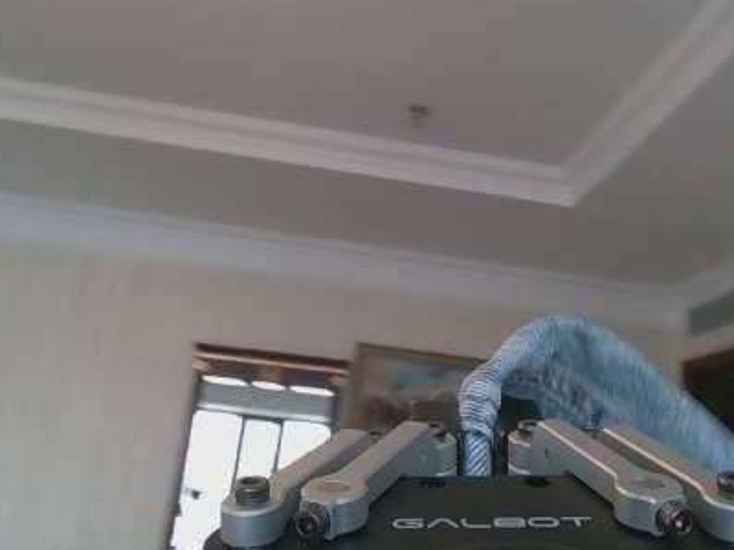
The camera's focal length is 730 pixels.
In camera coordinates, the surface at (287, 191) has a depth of 3.15 m.
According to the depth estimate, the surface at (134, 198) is 3.45 m from the camera.
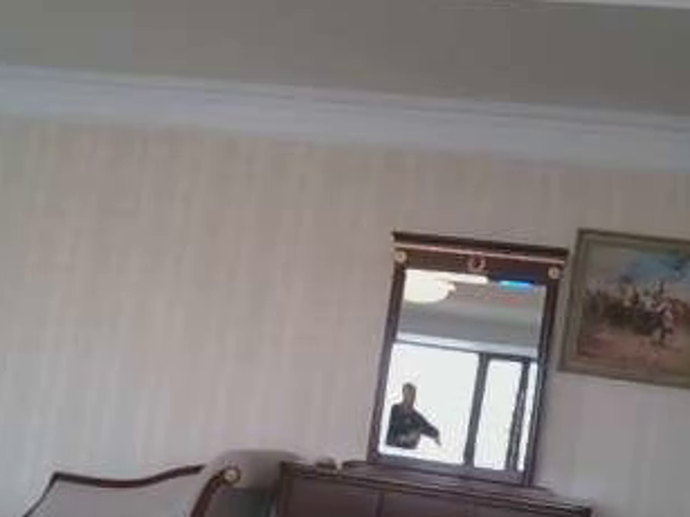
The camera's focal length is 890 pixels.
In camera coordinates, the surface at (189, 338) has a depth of 3.99 m.
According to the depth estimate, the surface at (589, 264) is 3.63 m from the camera.
